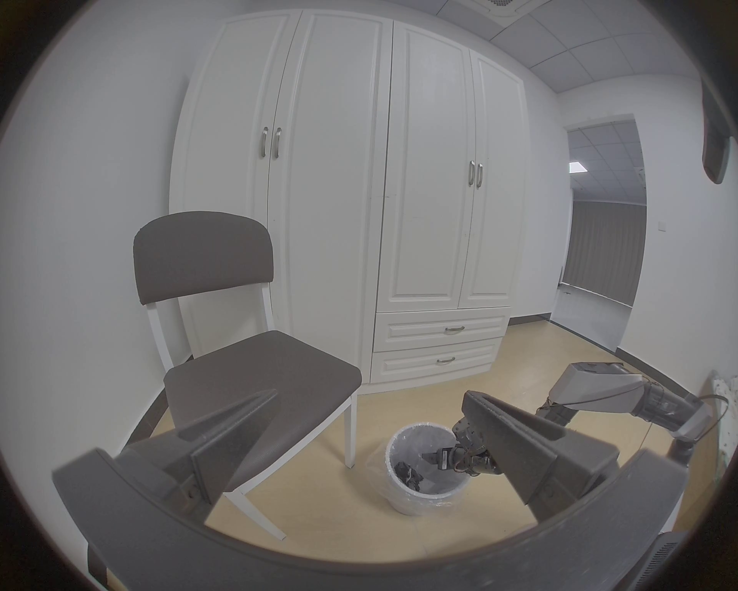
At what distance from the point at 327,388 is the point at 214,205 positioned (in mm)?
687

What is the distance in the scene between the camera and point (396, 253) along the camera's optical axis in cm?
74.4

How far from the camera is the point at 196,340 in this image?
65.2cm

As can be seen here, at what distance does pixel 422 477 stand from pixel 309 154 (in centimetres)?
109.9

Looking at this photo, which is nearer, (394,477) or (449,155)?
(394,477)

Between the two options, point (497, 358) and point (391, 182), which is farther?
point (497, 358)

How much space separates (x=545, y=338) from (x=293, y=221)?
2.290m

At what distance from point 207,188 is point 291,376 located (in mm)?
677

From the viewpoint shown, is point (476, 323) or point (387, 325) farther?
point (476, 323)

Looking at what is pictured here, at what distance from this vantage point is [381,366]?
2.926 feet

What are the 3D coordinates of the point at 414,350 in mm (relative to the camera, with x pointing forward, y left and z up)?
(906, -219, -253)

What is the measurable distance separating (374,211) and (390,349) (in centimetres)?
57.8

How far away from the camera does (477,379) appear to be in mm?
1053

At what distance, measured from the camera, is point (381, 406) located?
866mm

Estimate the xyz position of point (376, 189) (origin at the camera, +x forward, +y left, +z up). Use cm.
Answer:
(65.4, -3.0, 37.9)

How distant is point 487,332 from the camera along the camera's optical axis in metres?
0.982

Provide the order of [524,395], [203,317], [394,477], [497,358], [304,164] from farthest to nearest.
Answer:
[497,358], [524,395], [203,317], [304,164], [394,477]

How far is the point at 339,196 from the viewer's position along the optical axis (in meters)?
0.636

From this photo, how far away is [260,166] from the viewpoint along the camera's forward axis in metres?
0.543

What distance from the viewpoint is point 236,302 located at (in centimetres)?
65.5

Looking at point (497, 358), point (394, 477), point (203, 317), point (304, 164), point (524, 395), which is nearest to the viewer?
point (394, 477)

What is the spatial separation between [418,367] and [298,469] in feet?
2.251

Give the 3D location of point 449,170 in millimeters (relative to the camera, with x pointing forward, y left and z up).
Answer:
(683, -324, 504)
